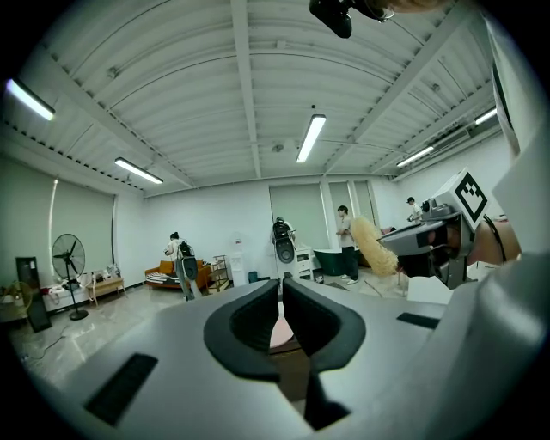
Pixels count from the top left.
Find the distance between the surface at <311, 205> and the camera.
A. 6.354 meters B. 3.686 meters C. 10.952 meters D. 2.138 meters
B.

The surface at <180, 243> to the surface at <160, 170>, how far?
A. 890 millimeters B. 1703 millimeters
B.

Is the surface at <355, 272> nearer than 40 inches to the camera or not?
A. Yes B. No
B.

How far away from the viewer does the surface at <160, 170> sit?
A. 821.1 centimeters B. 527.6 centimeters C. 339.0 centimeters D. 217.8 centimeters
D.

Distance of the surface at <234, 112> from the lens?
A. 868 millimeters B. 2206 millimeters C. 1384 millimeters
C.

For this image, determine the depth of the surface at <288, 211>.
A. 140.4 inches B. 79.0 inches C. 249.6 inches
A.

